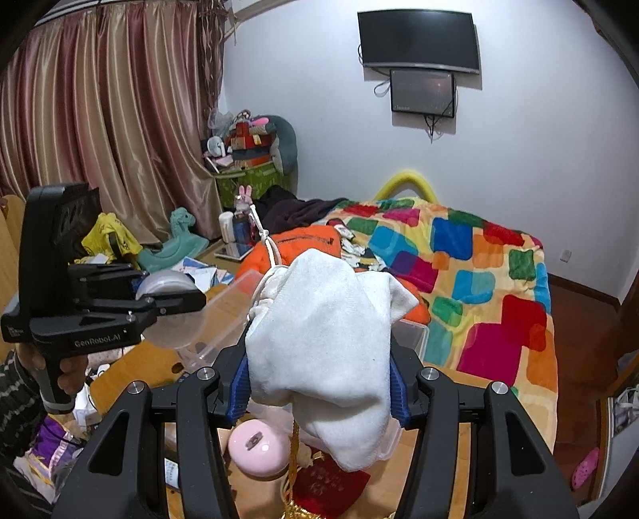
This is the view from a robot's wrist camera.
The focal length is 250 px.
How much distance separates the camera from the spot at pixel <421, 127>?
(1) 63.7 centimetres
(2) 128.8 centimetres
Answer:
(2)
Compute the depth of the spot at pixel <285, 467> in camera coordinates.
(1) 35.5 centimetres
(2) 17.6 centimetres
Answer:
(2)
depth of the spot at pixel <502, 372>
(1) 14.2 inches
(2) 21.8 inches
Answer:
(1)
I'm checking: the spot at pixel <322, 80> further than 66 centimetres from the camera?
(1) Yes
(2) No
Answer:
(1)
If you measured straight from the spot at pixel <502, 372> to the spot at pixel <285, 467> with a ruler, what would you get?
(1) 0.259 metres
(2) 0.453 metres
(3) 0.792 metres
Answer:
(2)
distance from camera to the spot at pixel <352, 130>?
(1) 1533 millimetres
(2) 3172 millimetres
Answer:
(1)
